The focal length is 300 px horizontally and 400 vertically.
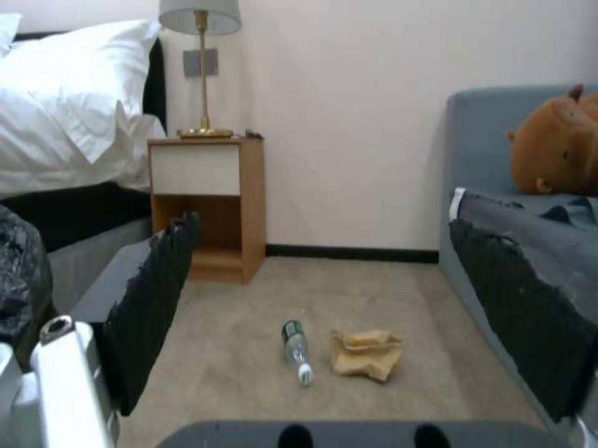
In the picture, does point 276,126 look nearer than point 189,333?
No

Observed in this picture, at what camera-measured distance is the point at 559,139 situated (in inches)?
31.72

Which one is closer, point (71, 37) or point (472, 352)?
point (472, 352)

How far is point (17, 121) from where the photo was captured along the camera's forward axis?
29.79 inches

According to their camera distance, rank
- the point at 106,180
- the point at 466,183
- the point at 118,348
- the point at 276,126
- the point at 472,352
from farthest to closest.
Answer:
the point at 276,126
the point at 466,183
the point at 106,180
the point at 472,352
the point at 118,348

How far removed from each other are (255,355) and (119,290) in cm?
79.9

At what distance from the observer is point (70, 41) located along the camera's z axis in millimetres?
1327

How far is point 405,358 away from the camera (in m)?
0.81

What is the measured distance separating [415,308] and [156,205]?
3.434 ft

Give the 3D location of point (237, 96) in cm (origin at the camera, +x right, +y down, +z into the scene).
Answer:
(-30.0, -47.3, 147.2)

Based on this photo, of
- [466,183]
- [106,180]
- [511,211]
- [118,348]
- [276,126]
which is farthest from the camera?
[276,126]

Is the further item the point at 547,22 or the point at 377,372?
the point at 547,22

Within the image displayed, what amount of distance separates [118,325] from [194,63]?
5.230 ft

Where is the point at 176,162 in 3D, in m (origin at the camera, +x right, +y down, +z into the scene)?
(-0.486, -0.187, 1.195)

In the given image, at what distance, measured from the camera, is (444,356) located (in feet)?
2.67

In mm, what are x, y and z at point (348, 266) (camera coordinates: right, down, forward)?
(231, 142, 1413)

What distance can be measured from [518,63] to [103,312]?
1.63m

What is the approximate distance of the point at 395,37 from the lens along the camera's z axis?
4.358ft

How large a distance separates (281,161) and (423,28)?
0.77 meters

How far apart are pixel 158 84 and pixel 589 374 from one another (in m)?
1.68

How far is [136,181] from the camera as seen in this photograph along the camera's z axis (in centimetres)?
122.4

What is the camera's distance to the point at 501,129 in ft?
3.79

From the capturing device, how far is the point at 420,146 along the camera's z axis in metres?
1.37
